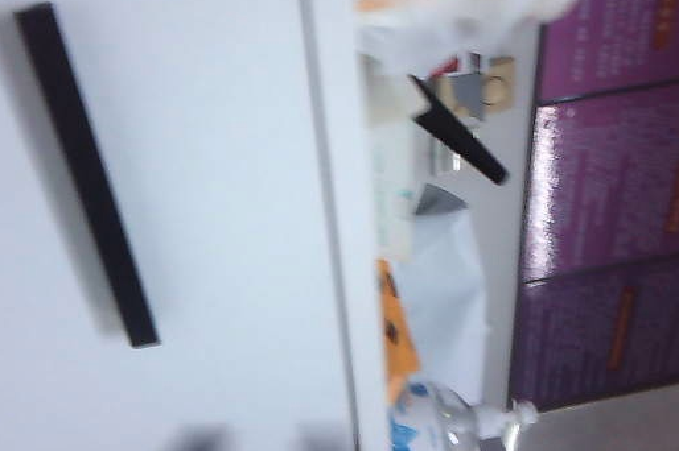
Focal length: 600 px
Longest visible extent of the handle? In cm, please. Answer in a sentence.
Answer:
It's 15.0 cm long.
How far into the scene is the handle, counting from the camera? In cm, please. Tell me briefly.
Answer:
23.3 cm, roughly.
